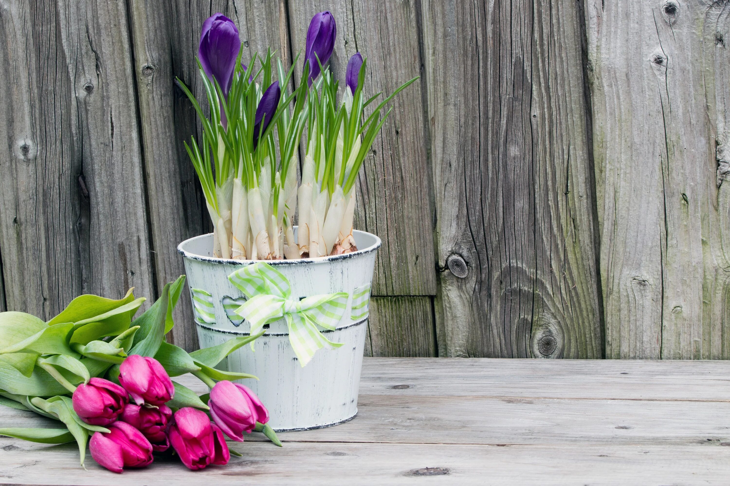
Q1. What's the spatial distance between the crocus plant at pixel <272, 143> and the green checkered ribbon at pixel <282, 305>? Roughly is fine.
A1. 0.12 m

Q2. What's the spatial distance between the distressed white bucket at pixel <274, 348> and the green tulip leaf at pixel <90, 307>? Roughly is fine.
A2. 0.14 m

Q3. What would a ruler say the rim of pot at pixel <279, 261> is, lengthwise? Roughly is fine.
A3. 0.15 m

Q4. What's the distressed white bucket at pixel <274, 348>'s width? Roughly is fine.
A4. 0.14 m

Q5. What's the depth to the distressed white bucket at pixel <274, 348>? Roughly is fine.
A5. 0.75 m

Q6. In this picture, how far from the camera is the green tulip leaf at pixel <90, 307>? Roughly is fine.
A6. 0.76 m

